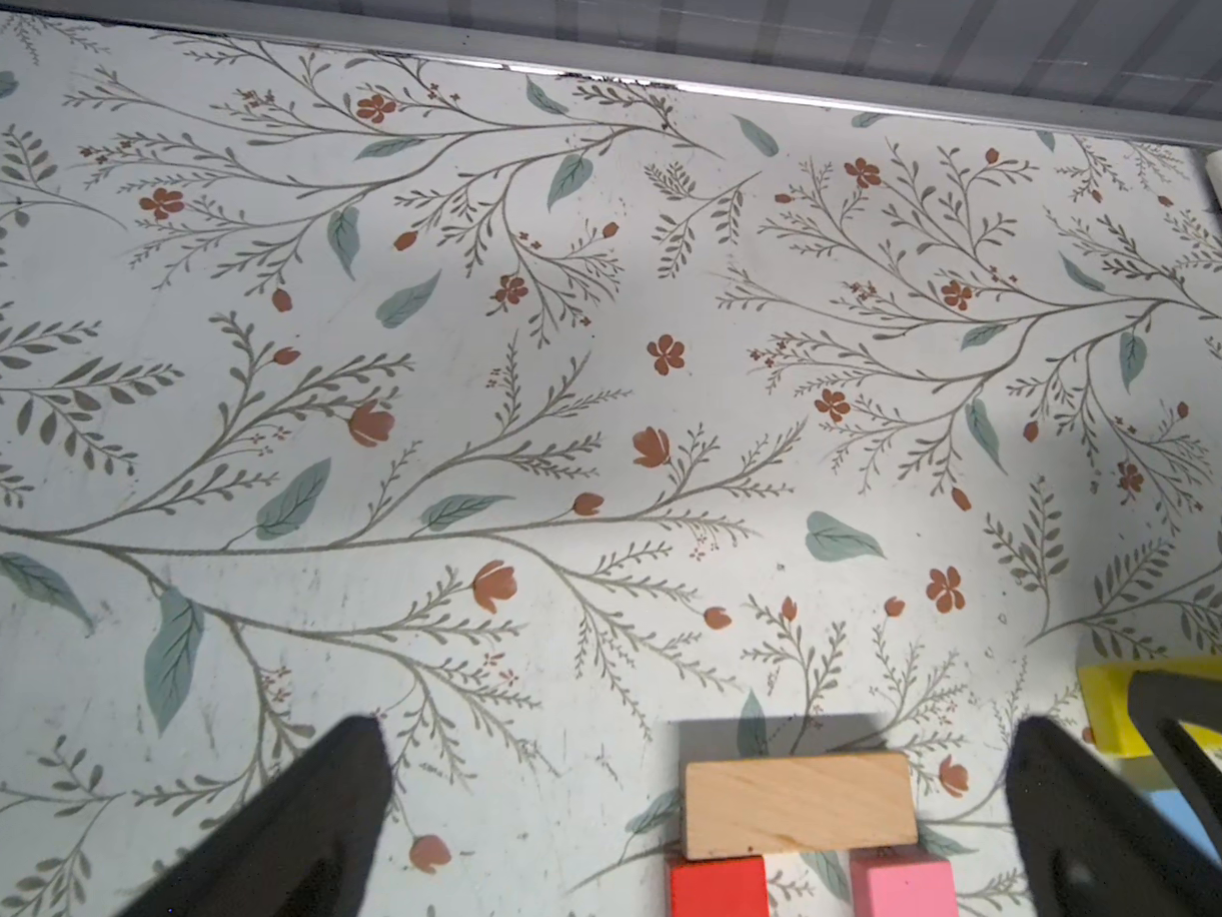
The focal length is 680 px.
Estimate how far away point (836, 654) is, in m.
0.249
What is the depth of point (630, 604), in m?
0.244
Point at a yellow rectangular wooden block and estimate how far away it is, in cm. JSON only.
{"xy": [791, 804], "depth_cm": 21.4}
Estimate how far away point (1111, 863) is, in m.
0.072
